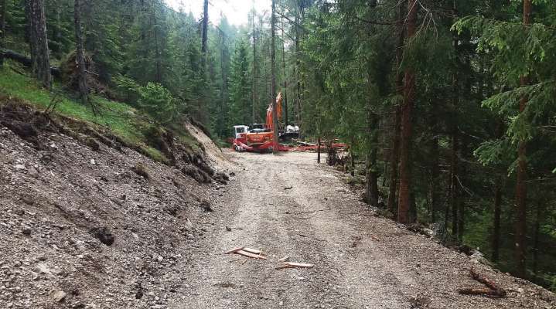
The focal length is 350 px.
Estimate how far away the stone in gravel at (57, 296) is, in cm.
402.0
